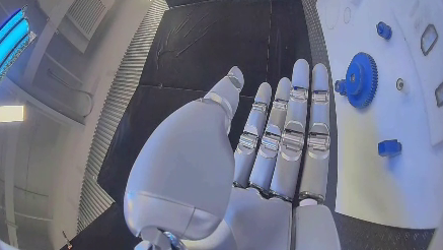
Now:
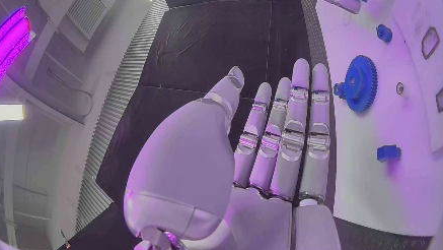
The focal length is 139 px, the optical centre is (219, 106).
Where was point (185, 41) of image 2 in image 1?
[185, 40]
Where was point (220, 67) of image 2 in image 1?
[220, 67]
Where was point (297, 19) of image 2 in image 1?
[297, 17]
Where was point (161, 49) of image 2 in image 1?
[161, 48]
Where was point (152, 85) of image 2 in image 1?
[153, 85]
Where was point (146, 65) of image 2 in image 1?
[146, 65]
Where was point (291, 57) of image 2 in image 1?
[291, 56]
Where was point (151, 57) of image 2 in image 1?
[151, 57]
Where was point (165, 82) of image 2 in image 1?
[166, 82]
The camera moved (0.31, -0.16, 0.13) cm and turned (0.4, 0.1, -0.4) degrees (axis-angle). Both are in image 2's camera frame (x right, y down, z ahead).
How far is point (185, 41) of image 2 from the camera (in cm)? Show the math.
In image 1: (185, 40)
Lens distortion: too large to triangulate
Estimated depth: about 98.9 cm
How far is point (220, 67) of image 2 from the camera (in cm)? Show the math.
In image 1: (220, 67)
Lens distortion: too large to triangulate
Estimated depth: about 82.4 cm
